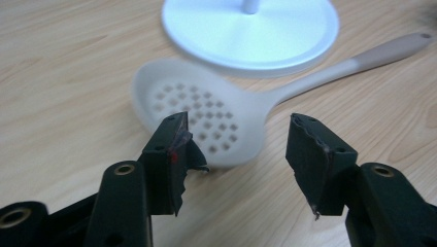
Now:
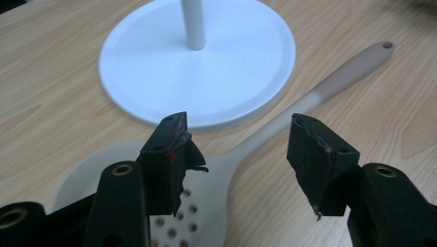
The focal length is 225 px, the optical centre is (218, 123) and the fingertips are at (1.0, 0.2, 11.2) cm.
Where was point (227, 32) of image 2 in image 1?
[278, 5]
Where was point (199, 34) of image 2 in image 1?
[254, 2]
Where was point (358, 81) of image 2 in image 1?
[392, 63]
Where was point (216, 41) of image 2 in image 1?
[268, 10]
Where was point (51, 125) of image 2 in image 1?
[114, 50]
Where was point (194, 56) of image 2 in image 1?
[246, 18]
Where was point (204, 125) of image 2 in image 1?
[248, 68]
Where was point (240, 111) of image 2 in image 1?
[282, 64]
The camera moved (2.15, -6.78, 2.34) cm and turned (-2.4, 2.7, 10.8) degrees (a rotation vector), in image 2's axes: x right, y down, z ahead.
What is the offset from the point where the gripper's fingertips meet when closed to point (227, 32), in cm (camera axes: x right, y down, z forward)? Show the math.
Same point in image 1: (278, 5)
Lens distortion: small
Corrected for the turn = (278, 5) rotated by (2.4, -2.7, -10.8) degrees = (244, -14)
Shift in y = -14 - 32 = -46 px
Pixels from centre = -14 - 123 = -137 px
Depth = (focal length × move down - pixels from centre × move ahead) / shift = (225 × (-6.78) - (-137) × 2.34) / (-46) = (-1525.5 - (-320.58)) / (-46) = -1204.92 / (-46) = 26.2 cm
Right of the camera ≈ 1.0 cm
Down from the camera ≈ -10.8 cm
Offset = (right, down, depth) - fingertips = (1.0, -10.8, 26.2) - (1.0, 0.2, 11.2) = (0.0, -11.0, 15.0) cm
Would closing now pinch that exact spot? no
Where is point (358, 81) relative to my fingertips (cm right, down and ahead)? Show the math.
Same point in image 1: (392, 63)
Lens distortion: small
Corrected for the turn = (392, 63) rotated by (2.4, -2.7, -10.8) degrees = (363, 25)
Shift in y = 25 - 81 = -56 px
Pixels from centre = 25 - 123 = -98 px
Depth = (focal length × move down - pixels from centre × move ahead) / shift = (225 × (-6.78) - (-98) × 2.34) / (-56) = (-1525.5 - (-229.32)) / (-56) = -1296.18 / (-56) = 23.1 cm
Right of the camera ≈ 14.5 cm
Down from the camera ≈ -4.4 cm
Offset = (right, down, depth) - fingertips = (14.5, -4.4, 23.1) - (1.0, 0.2, 11.2) = (13.5, -4.6, 11.9) cm
Would closing now pinch that exact spot? no
